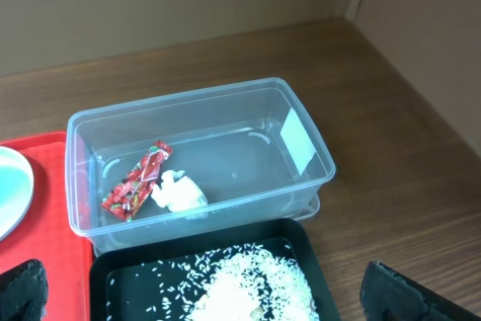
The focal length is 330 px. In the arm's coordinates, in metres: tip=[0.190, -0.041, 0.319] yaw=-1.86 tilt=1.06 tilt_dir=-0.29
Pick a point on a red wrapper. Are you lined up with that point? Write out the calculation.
Red wrapper: at (136, 183)
Going straight down, the gripper lands: below the picture
Error right in the picture ≈ -0.095 m
Error up in the picture ≈ 0.218 m
Picture right, in the arm's axes = (cos(yaw), sin(yaw)) = (cos(-1.86), sin(-1.86)) = (-0.285, -0.958)
Picture up, in the arm's axes = (-sin(yaw), cos(yaw)) = (0.958, -0.285)
Move = error right × picture right + error up × picture up = -0.095 × (-0.285, -0.958) + 0.218 × (0.958, -0.285) = (0.236, 0.029) m
Goal = tip + move = (0.190, -0.041) + (0.236, 0.029) = (0.426, -0.012) m
Distance to move = √(0.236² + 0.029²) = 0.238 m
Lined up (within 0.02 m)? 0.238 ≥ 0.02, so no
